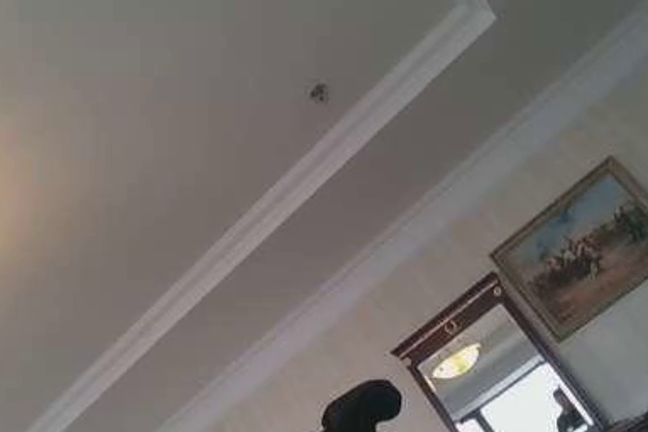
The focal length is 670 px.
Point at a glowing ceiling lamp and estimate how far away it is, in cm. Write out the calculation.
Location: (461, 361)
Opposite edges: (433, 377), (479, 351)
Apparent span = √((479 - 433)² + (377 - 351)²) = 53 px
Physical span ≈ 29.2 cm
Distance from the camera = focal length · physical span / apparent span = 670 · 29.2 / 53 = 369.1 cm
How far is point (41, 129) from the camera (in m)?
2.153
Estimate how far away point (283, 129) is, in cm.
283.2
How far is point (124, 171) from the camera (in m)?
2.518
